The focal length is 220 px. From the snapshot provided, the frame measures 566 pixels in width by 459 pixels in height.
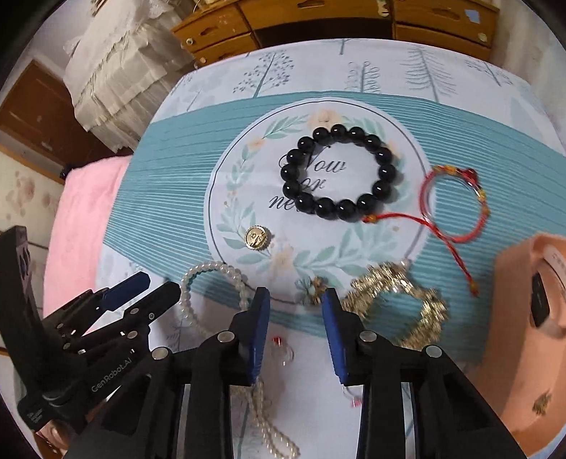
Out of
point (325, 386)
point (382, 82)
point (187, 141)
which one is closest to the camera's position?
point (325, 386)

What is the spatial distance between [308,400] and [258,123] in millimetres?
262

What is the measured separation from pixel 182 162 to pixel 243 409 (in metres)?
0.27

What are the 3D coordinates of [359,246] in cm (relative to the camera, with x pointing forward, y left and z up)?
(14.8, -5.3, -1.2)

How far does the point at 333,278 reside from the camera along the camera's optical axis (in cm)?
14.8

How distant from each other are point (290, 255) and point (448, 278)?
0.12 m

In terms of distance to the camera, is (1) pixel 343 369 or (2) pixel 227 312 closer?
(1) pixel 343 369

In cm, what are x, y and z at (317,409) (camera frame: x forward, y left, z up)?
(12.1, -2.4, -13.2)

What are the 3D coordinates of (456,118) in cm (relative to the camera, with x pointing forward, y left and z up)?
(14.6, -16.7, 11.3)

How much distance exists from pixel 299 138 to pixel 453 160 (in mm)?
141

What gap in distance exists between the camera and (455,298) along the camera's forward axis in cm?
11.3

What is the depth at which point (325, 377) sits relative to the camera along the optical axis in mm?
128

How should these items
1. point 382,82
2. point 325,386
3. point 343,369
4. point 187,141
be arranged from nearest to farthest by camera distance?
1. point 343,369
2. point 325,386
3. point 382,82
4. point 187,141

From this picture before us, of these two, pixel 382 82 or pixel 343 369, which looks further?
pixel 382 82

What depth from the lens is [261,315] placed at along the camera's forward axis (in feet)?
0.31

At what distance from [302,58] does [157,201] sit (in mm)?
271

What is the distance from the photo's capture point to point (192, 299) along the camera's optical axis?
0.606ft

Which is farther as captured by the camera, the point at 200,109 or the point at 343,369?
the point at 200,109

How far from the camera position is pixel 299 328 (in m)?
0.15

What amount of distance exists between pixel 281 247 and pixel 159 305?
105mm

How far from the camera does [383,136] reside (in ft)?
0.55

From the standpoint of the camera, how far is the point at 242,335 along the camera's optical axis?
0.08 metres

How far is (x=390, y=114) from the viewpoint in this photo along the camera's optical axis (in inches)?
6.70
